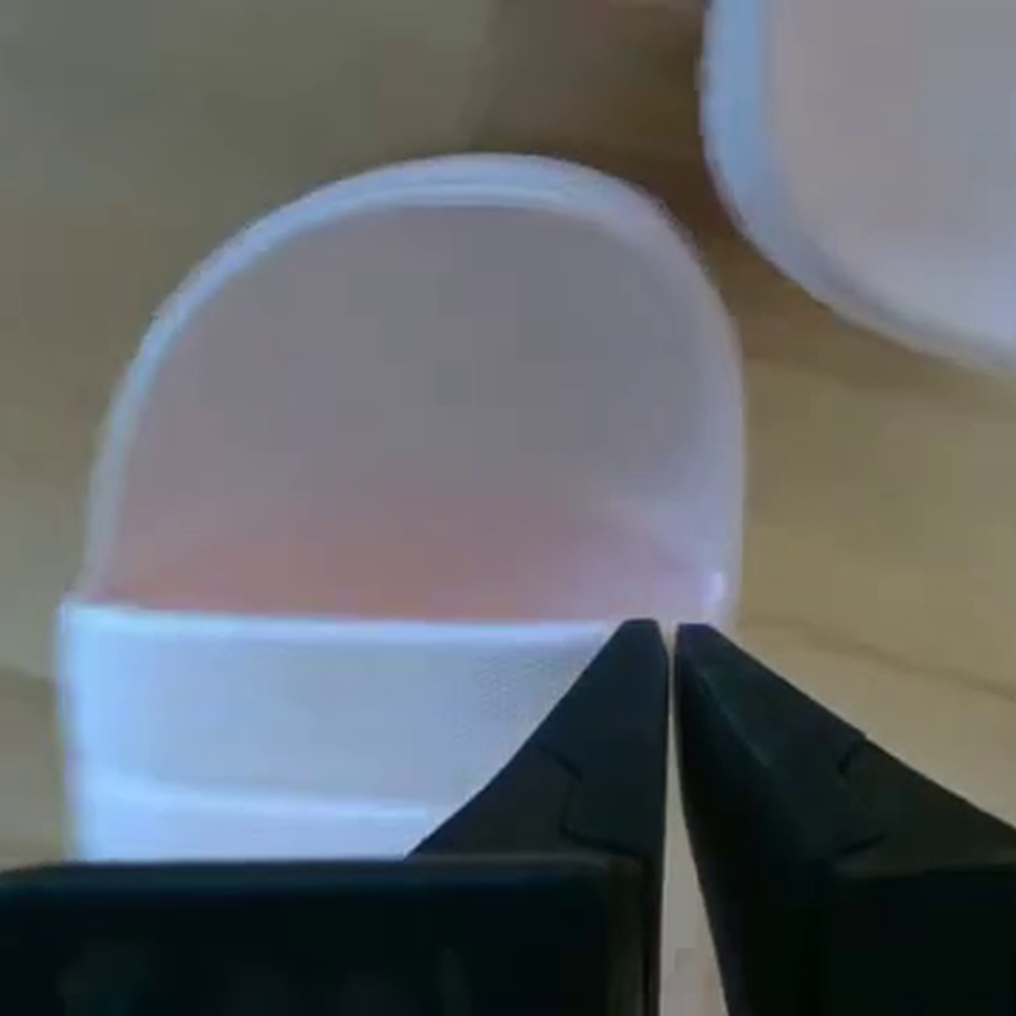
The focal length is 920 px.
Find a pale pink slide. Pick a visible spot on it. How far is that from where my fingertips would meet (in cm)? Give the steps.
Where the fingertips would meet: pixel (693, 667), depth ≈ 10.9 cm
Pale pink slide: pixel (421, 467), depth ≈ 13.8 cm
Ahead = object depth − fingertip depth = 13.8 − 10.9 = 2.9 cm
Right of the fingertips ≈ -3.8 cm
Down from the fingertips ≈ -2.5 cm
Distance = √(ahead² + right² + down²) = √(2.9² + (-3.8)² + (-2.5)²) = 5.4 cm
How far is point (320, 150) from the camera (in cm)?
13.1
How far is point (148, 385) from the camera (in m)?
0.130
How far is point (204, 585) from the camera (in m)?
0.140
